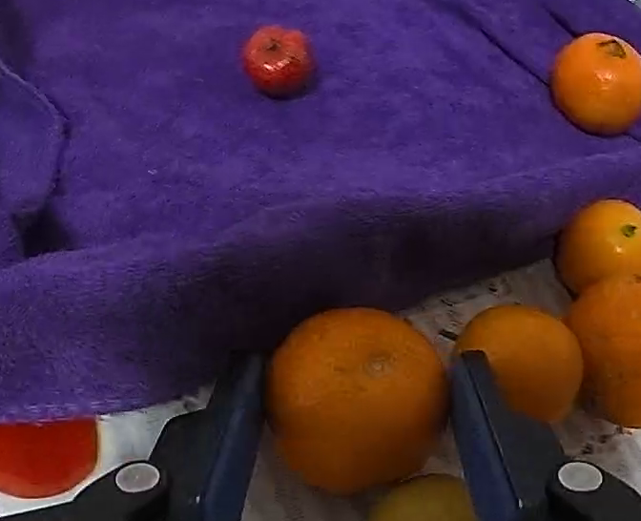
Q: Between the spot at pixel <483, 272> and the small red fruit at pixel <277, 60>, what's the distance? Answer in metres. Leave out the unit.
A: 0.097
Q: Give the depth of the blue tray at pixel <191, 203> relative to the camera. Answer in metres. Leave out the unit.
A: not in this picture
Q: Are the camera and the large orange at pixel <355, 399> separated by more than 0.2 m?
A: no
